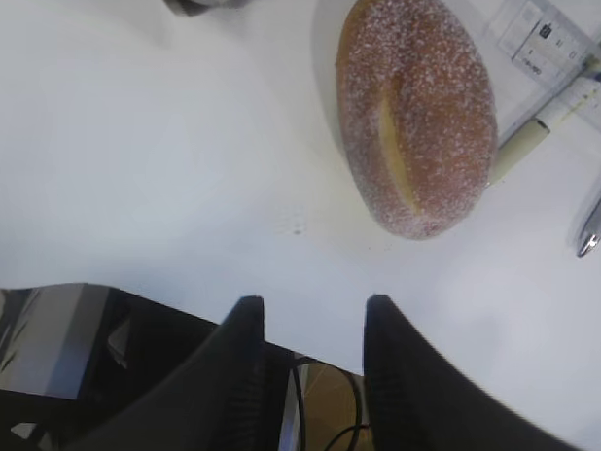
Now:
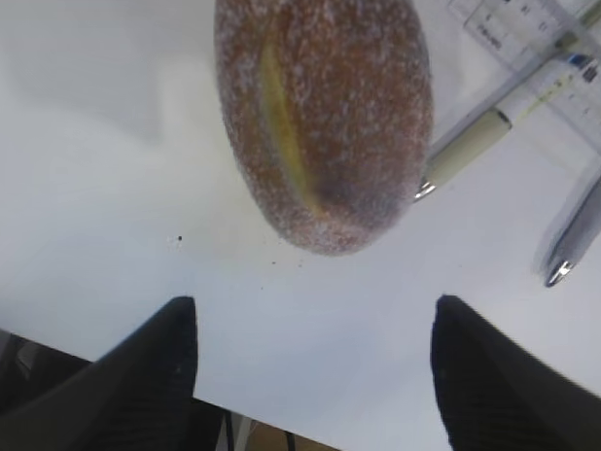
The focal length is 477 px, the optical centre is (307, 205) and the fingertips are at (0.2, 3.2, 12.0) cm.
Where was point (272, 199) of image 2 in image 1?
[387, 203]
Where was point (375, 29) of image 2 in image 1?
[461, 85]
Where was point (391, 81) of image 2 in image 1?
[471, 118]
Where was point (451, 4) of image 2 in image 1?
[500, 41]
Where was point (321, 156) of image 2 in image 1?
[423, 172]
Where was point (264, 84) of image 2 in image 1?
[381, 124]
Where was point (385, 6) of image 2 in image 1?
[466, 68]
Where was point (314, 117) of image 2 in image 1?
[419, 146]
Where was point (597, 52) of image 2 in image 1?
out of view
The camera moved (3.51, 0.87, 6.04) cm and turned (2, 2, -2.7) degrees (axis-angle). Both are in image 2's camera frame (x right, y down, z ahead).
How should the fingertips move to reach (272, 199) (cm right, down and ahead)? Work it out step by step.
Match in image 1: (387, 203)
Lens distortion: small
Without the rotation = (387, 203) rotated by (-2, -2, 2.7) degrees = (370, 223)
Disparity in x = 370 − 272 = 98 px
Pixels from centre = 370 − 307 = 63 px
Depth = (focal length × move right − pixels from centre × move ahead) / disparity = (477 × 3.51 − 63 × 6.04) / 98 = (1674.27 − 380.52) / 98 = 1293.75 / 98 = 13.2 cm
Right of the camera = (x − centre x) × depth / focal length = (272 − 307) × 13.2 / 477 = -1.0 cm
Down from the camera = (y − centre y) × depth / focal length = (199 − 205) × 13.2 / 477 = -0.2 cm
Offset = (right, down, depth) − fingertips = (-1.0, -0.2, 13.2) − (0.2, 3.2, 12.0) = (-1.2, -3.4, 1.2) cm
Between the fingers? no
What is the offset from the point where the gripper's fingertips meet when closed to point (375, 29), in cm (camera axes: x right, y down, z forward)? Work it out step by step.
Match in image 1: (461, 85)
Lens distortion: small
Without the rotation = (461, 85) rotated by (-2, -2, 2.7) degrees = (447, 111)
Disparity in y = 111 − 29 = 82 px
Pixels from centre = 111 − 205 = -94 px
Depth = (focal length × move down − pixels from centre × move ahead) / disparity = (477 × 0.87 − (-94) × 6.04) / 82 = (414.99 − (-567.76)) / 82 = 982.75 / 82 = 12.0 cm
Right of the camera = (x − centre x) × depth / focal length = (375 − 307) × 12.0 / 477 = 1.7 cm
Down from the camera = (y − centre y) × depth / focal length = (29 − 205) × 12.0 / 477 = -4.4 cm
Offset = (right, down, depth) − fingertips = (1.7, -4.4, 12.0) − (0.2, 3.2, 12.0) = (1.5, -7.6, 0.0) cm
Between the fingers? no
